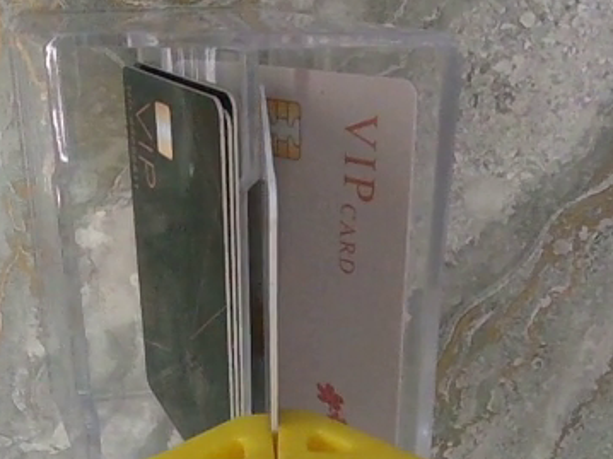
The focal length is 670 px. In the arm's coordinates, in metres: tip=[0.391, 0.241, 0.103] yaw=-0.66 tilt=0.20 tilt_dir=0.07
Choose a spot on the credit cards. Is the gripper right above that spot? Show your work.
Credit cards: at (186, 263)
Going straight down, the gripper lands at: (238, 327)
Offset right in the picture ≈ -0.007 m
Offset up in the picture ≈ 0.004 m
Picture right, in the arm's axes = (cos(yaw), sin(yaw)) = (cos(-0.66), sin(-0.66)) = (0.790, -0.613)
Picture up, in the arm's axes = (-sin(yaw), cos(yaw)) = (0.613, 0.790)
Move = offset right * picture right + offset up * picture up = -0.007 * (0.790, -0.613) + 0.004 * (0.613, 0.790) = (-0.003, 0.007) m
Target = tip + move = (0.391, 0.241) + (-0.003, 0.007) = (0.388, 0.248) m
Distance to move = sqrt((-0.003)^2 + 0.007^2) = 0.008 m
Lined up (within 0.02 m)? 0.008 < 0.02, so yes
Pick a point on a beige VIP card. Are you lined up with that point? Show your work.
Beige VIP card: at (349, 263)
Going straight down, the gripper lands at: (238, 327)
Offset right in the picture ≈ 0.021 m
Offset up in the picture ≈ 0.010 m
Picture right, in the arm's axes = (cos(yaw), sin(yaw)) = (cos(-0.66), sin(-0.66)) = (0.790, -0.613)
Picture up, in the arm's axes = (-sin(yaw), cos(yaw)) = (0.613, 0.790)
Move = offset right * picture right + offset up * picture up = 0.021 * (0.790, -0.613) + 0.010 * (0.613, 0.790) = (0.023, -0.005) m
Target = tip + move = (0.391, 0.241) + (0.023, -0.005) = (0.414, 0.236) m
Distance to move = sqrt(0.023^2 + (-0.005)^2) = 0.024 m
Lined up (within 0.02 m)? 0.024 >= 0.02, so no
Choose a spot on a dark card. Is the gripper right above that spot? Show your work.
Dark card: at (195, 331)
Going straight down, the gripper lands at: (238, 327)
Offset right in the picture ≈ -0.007 m
Offset up in the picture ≈ -0.009 m
Picture right, in the arm's axes = (cos(yaw), sin(yaw)) = (cos(-0.66), sin(-0.66)) = (0.790, -0.613)
Picture up, in the arm's axes = (-sin(yaw), cos(yaw)) = (0.613, 0.790)
Move = offset right * picture right + offset up * picture up = -0.007 * (0.790, -0.613) + (-0.009) * (0.613, 0.790) = (-0.011, -0.003) m
Target = tip + move = (0.391, 0.241) + (-0.011, -0.003) = (0.380, 0.238) m
Distance to move = sqrt((-0.011)^2 + (-0.003)^2) = 0.011 m
Lined up (within 0.02 m)? 0.011 < 0.02, so yes
